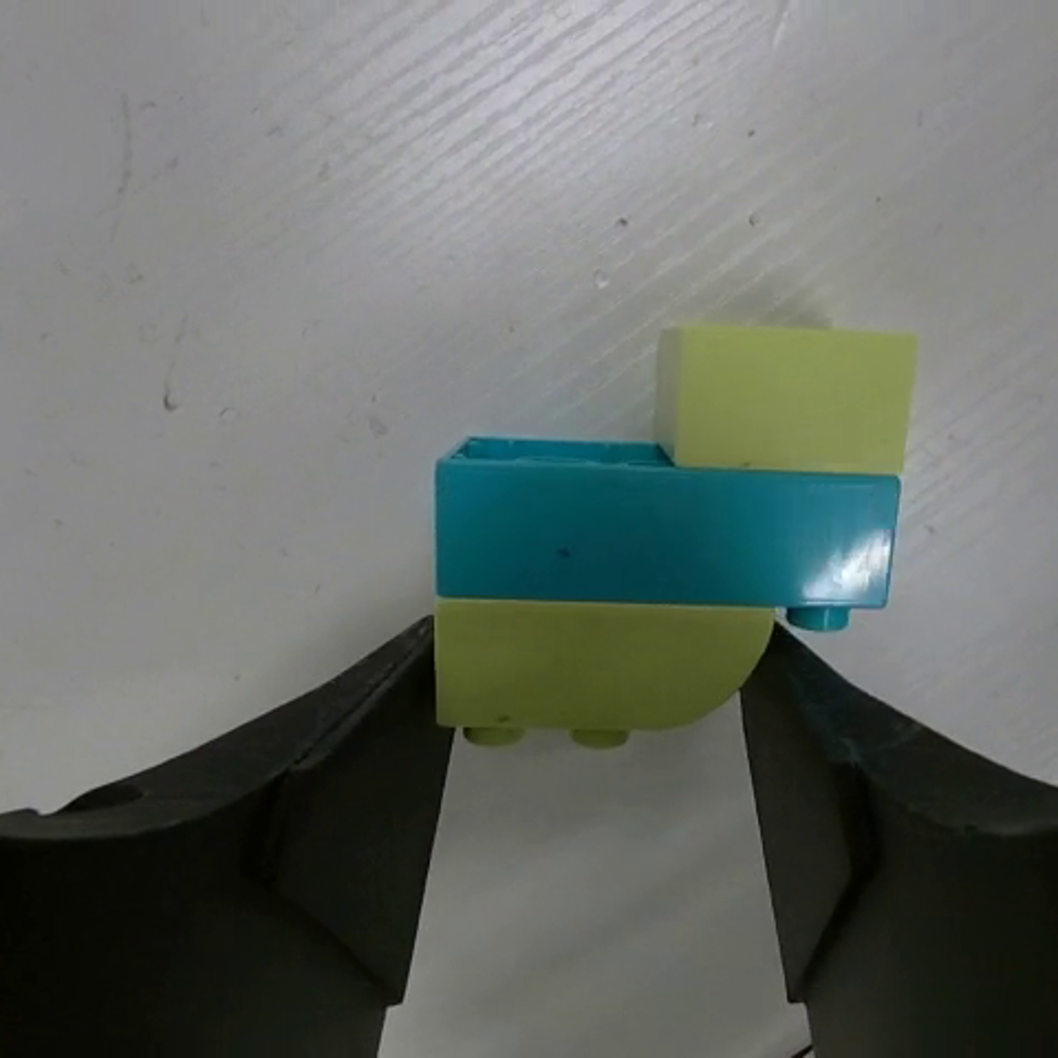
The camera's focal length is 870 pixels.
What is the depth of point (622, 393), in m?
0.146
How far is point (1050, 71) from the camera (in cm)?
13.9
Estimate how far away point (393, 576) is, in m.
0.150
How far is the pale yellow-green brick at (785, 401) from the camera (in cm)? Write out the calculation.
True span ≈ 1.8 cm
Edge pixels: (782, 470), (789, 327)
Apparent span = √((789 − 782)² + (470 − 327)²) = 143 px
Distance = focal length × true span / apparent span = 870 × 1.8 / 143 = 11.0 cm
